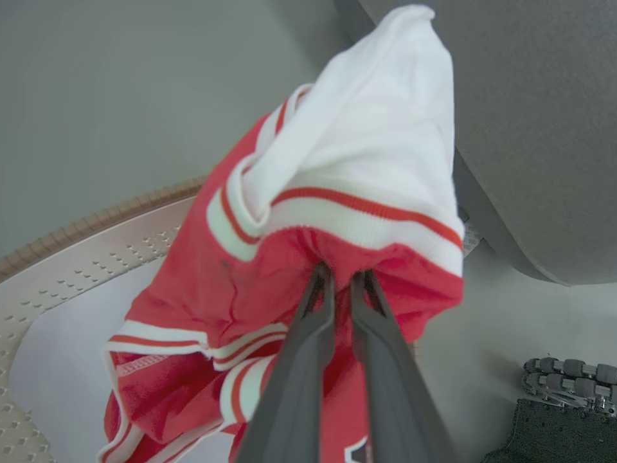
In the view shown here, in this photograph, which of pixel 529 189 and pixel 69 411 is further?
pixel 529 189

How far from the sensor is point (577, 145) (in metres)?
0.26

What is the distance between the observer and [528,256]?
35.7 cm

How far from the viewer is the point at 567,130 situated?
0.26 m

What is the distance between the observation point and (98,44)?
1.287 feet

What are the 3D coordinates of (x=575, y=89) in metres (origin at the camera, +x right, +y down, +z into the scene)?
(0.227, -0.122, 0.244)

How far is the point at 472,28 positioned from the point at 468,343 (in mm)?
416

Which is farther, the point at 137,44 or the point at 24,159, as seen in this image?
the point at 137,44

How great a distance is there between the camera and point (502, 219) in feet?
1.16

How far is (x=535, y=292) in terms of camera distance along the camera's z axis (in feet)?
1.73

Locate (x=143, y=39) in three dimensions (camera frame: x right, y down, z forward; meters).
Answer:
(-0.207, -0.241, 0.412)

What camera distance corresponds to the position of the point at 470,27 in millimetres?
281

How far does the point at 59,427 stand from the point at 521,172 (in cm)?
48.5

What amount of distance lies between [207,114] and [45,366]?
313mm

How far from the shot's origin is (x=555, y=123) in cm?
26.5

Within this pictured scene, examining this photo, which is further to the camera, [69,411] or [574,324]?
[574,324]

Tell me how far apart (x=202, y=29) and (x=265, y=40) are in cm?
8.7

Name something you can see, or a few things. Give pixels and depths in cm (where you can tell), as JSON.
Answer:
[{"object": "jersey", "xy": [337, 193]}, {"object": "basket", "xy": [21, 290], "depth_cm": 21.7}]
